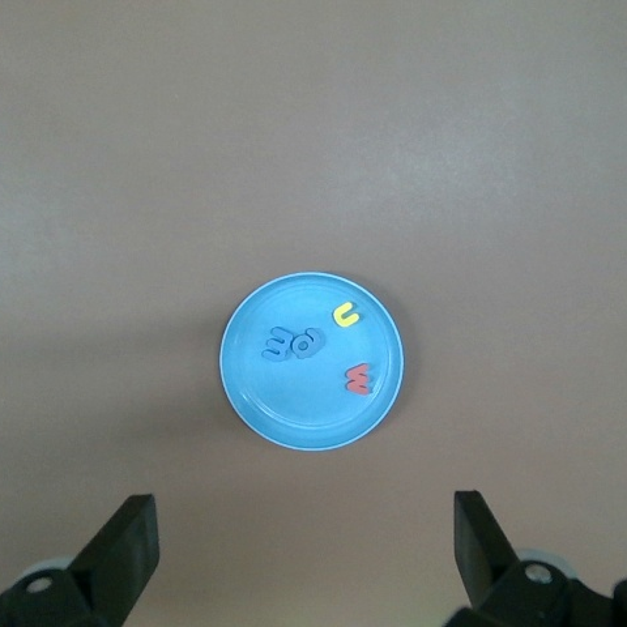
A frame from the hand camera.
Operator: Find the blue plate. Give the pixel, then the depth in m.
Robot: column 265, row 391, 0.572 m
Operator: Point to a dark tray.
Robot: This image doesn't seem to have a dark tray in it.
